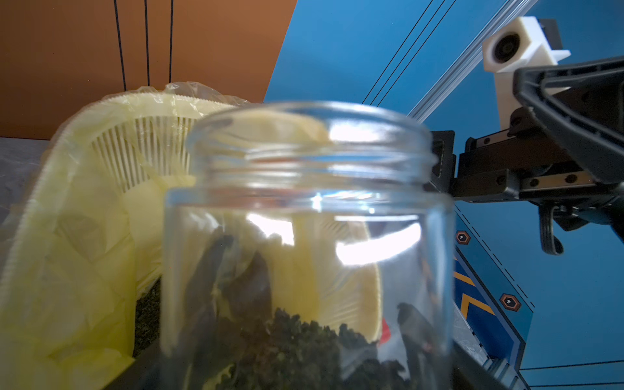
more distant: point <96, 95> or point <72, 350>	point <96, 95>
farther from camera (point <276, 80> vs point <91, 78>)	point <276, 80>
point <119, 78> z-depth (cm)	40.7
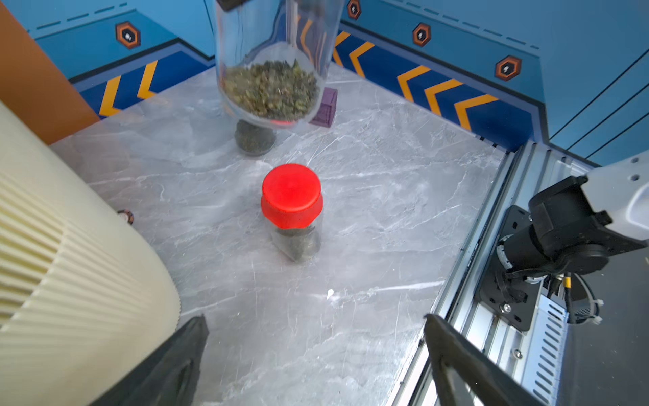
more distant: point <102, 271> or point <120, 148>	point <120, 148>
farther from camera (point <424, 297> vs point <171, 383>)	point <424, 297>
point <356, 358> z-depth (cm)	28.6
